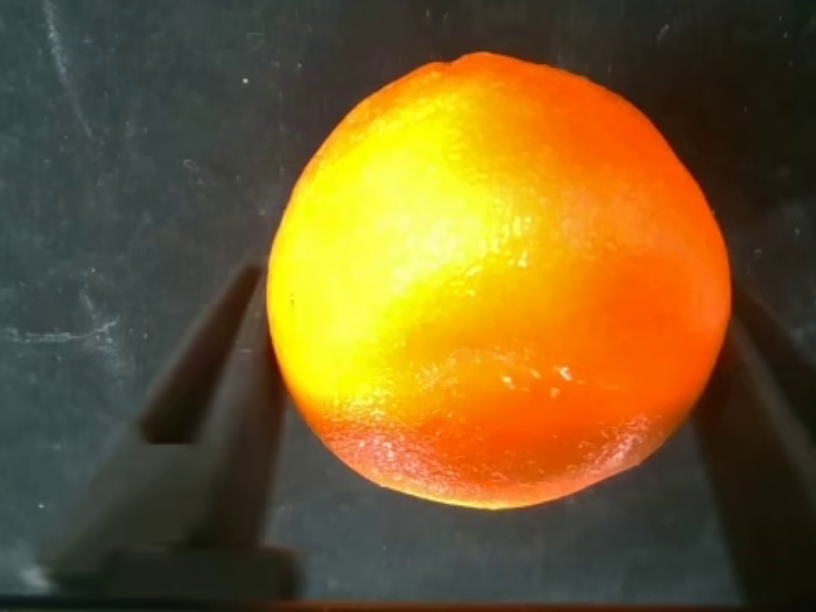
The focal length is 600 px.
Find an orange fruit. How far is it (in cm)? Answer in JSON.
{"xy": [500, 289], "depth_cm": 7.5}
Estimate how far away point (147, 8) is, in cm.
10.1
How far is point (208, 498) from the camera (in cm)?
7.2
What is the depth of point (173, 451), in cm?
7.7
